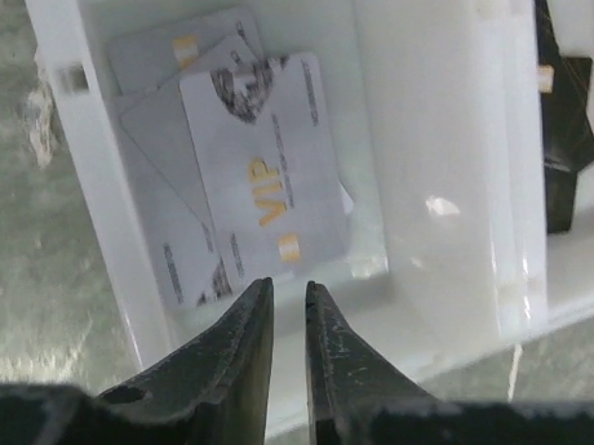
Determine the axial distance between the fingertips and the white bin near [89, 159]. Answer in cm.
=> 1.4cm
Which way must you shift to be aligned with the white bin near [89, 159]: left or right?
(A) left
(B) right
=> A
